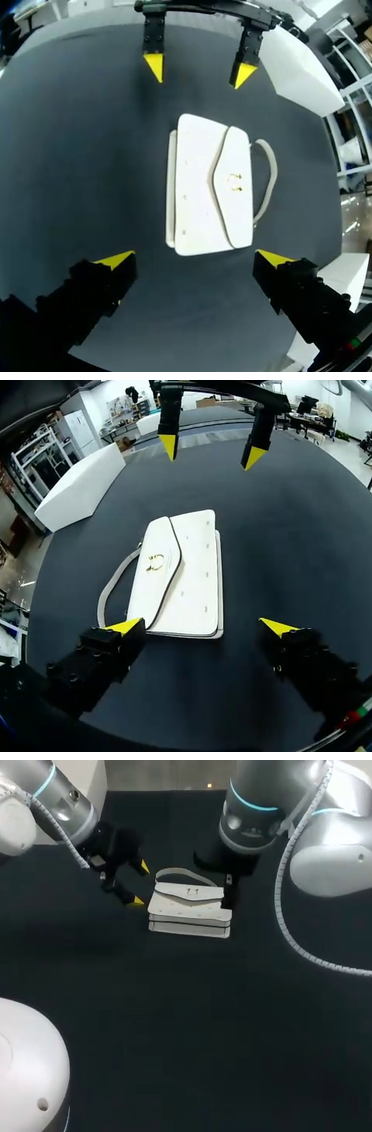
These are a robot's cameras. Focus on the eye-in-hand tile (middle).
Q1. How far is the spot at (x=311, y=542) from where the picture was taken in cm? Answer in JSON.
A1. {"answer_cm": 25}

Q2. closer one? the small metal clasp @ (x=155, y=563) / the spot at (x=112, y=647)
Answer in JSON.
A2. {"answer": "spot at (x=112, y=647)"}

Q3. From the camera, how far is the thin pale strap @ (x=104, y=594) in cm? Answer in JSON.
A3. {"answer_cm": 31}

